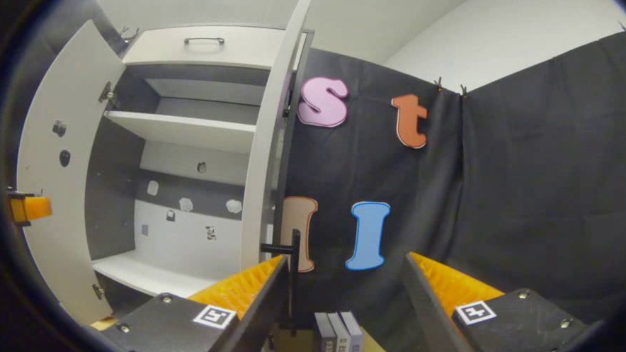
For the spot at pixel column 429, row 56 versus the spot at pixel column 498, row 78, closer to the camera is the spot at pixel column 498, row 78.
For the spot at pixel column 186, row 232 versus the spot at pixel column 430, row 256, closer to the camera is the spot at pixel column 186, row 232.
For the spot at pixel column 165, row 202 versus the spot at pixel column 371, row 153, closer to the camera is the spot at pixel column 165, row 202.
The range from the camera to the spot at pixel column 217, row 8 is 130.2 cm.
